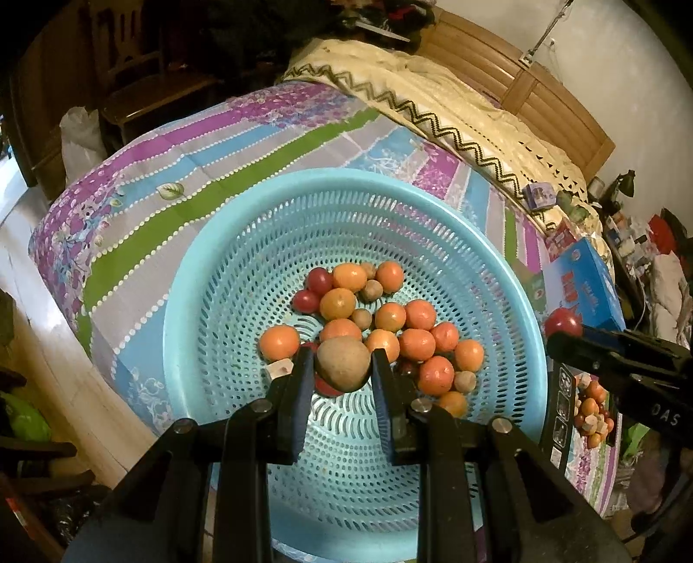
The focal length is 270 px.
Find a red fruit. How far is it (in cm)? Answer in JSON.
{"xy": [318, 280], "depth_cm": 28.4}
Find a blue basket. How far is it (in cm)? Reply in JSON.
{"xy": [340, 505], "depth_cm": 15.3}
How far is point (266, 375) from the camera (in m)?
0.216
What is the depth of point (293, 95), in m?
0.561
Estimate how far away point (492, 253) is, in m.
0.280
